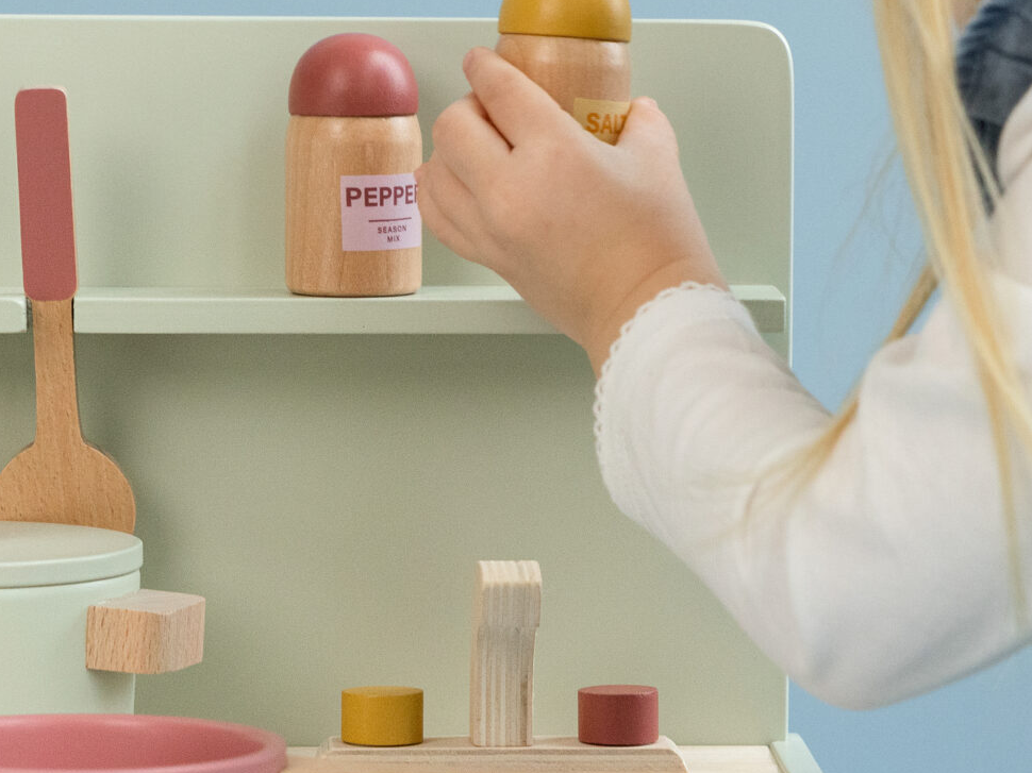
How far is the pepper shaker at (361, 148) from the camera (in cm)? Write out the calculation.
Endpoints: (353, 32), (353, 297)
Actual size ≈ 6.6 cm
Size in the image = 297 - 32 = 265 px
Focal length ≈ 6530 px
Distance = focal length * actual size / size in the image = 6530 * 6.6 / 265 = 162.6 cm
